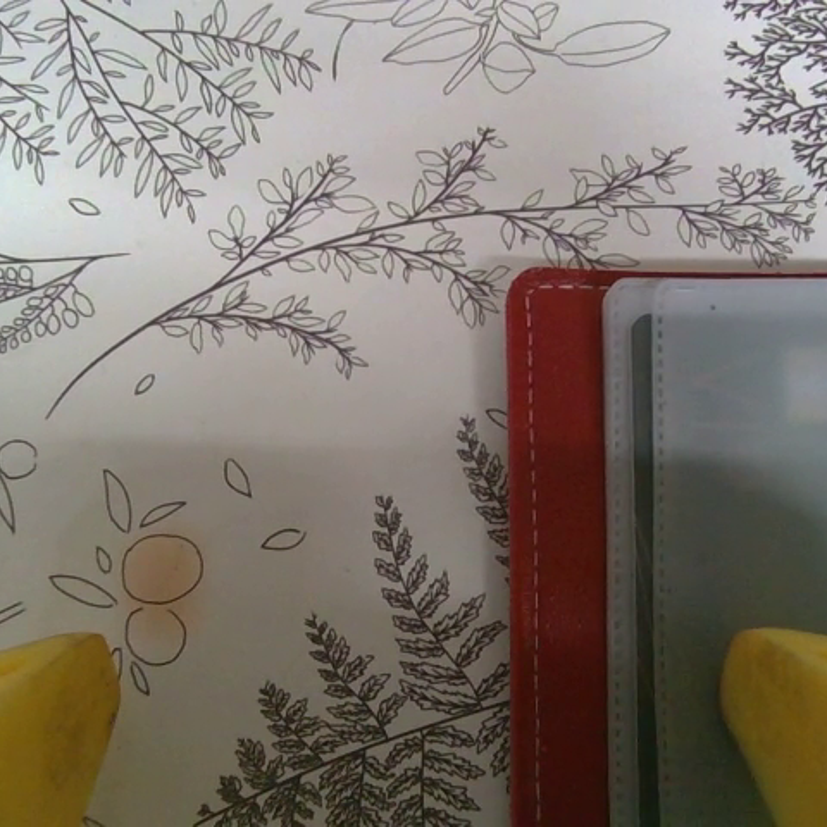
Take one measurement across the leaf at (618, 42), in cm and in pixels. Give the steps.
Physical span ≈ 2.1 cm
Endpoints: (556, 55), (669, 32)
Span in pixels = √((669 - 556)² + (55 - 32)²) = 115 px
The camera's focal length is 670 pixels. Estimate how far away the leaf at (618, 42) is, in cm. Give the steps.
Distance = focal length · physical span / span in pixels = 670 · 2.1 / 115 = 12.2 cm
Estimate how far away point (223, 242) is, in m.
0.113
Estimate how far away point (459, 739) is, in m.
0.099
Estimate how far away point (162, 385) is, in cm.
10.9
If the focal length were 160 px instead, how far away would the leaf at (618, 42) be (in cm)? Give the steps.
Distance = focal length · physical span / span in pixels = 160 · 2.1 / 115 = 2.9 cm
